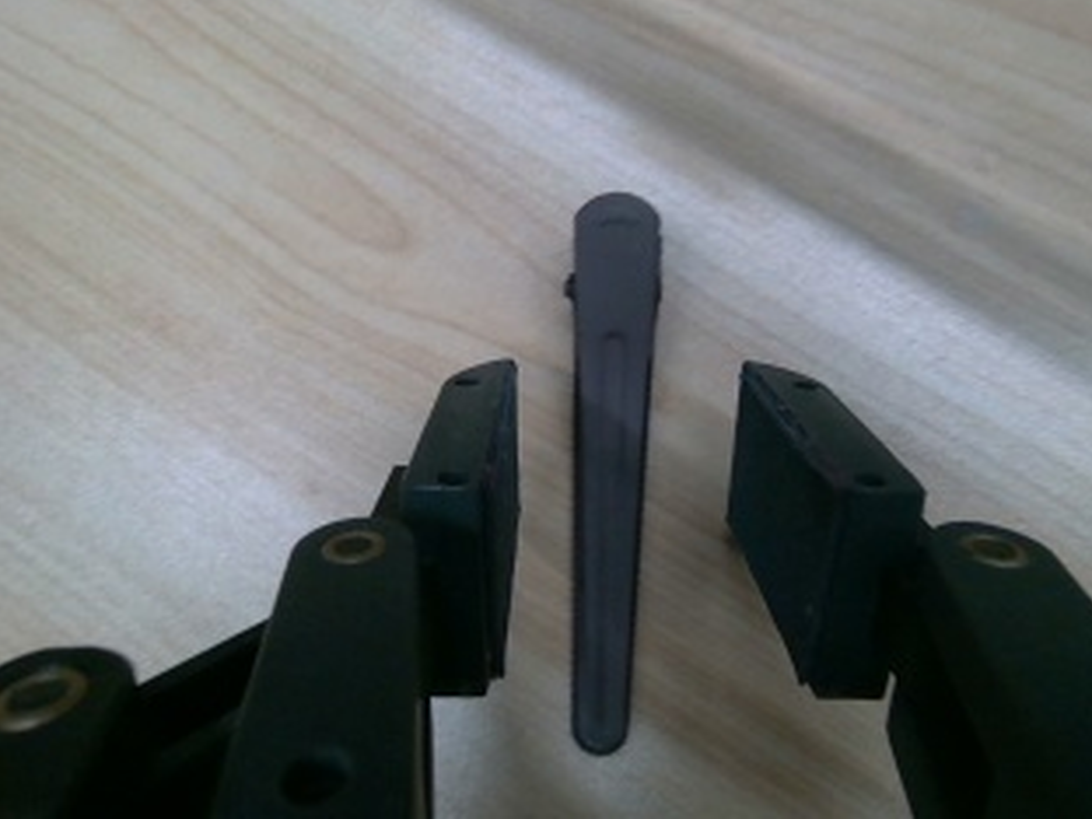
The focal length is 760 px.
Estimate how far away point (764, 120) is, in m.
0.119
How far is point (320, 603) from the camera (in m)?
0.061
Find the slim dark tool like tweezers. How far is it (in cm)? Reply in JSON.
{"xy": [614, 243], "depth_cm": 9.3}
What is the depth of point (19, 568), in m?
0.118
